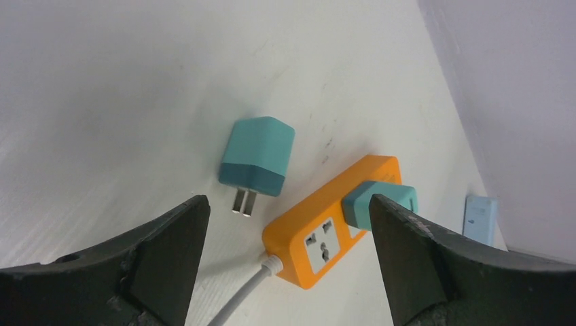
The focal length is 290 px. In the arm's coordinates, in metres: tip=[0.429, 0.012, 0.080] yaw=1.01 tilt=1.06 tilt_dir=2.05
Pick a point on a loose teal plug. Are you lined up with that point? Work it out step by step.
Loose teal plug: pixel (257, 157)
Spot straight below the gripper: (249, 194)
Offset right in the image: about 0.002 m
Offset up in the image: about 0.021 m
Image right, in the arm's axes = (cos(yaw), sin(yaw)) = (cos(1.01), sin(1.01)) = (0.532, 0.847)
Image up, in the arm's axes = (-sin(yaw), cos(yaw)) = (-0.847, 0.532)
Move = offset right * image right + offset up * image up = 0.002 * (0.532, 0.847) + 0.021 * (-0.847, 0.532) = (-0.017, 0.013) m
New position = tip + move = (0.429, 0.012) + (-0.017, 0.013) = (0.412, 0.025) m
Distance to move = sqrt((-0.017)^2 + 0.013^2) = 0.021 m
Lined up (within 0.02 m)? 0.021 >= 0.02, so no
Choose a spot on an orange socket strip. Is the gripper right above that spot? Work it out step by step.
Orange socket strip: pixel (333, 221)
Spot straight below the gripper: (249, 194)
Offset right in the image: about 0.082 m
Offset up in the image: about -0.030 m
Image right, in the arm's axes = (cos(yaw), sin(yaw)) = (cos(1.01), sin(1.01)) = (0.532, 0.847)
Image up, in the arm's axes = (-sin(yaw), cos(yaw)) = (-0.847, 0.532)
Move = offset right * image right + offset up * image up = 0.082 * (0.532, 0.847) + (-0.030) * (-0.847, 0.532) = (0.069, 0.053) m
New position = tip + move = (0.429, 0.012) + (0.069, 0.053) = (0.498, 0.065) m
Distance to move = sqrt(0.069^2 + 0.053^2) = 0.087 m
Lined up (within 0.02 m)? 0.087 >= 0.02, so no
